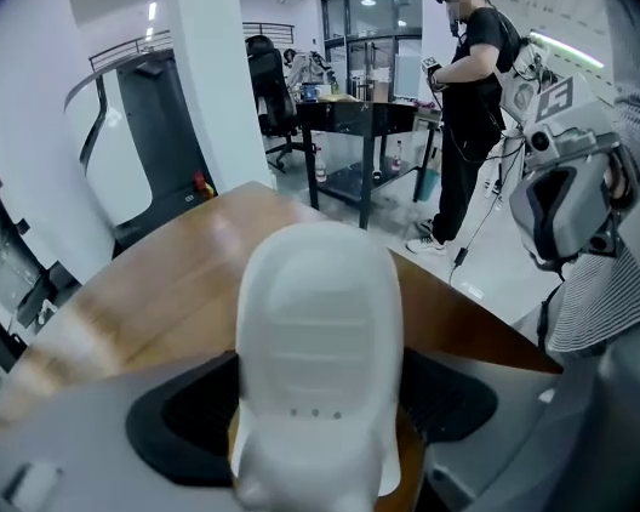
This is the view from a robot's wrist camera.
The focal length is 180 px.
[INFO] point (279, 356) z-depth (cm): 9
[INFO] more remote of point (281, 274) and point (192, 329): point (192, 329)
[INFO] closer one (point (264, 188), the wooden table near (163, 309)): wooden table near (163, 309)
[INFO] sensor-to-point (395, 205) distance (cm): 166
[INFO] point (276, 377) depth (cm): 9
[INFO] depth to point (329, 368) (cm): 9
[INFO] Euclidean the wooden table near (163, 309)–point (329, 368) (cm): 18
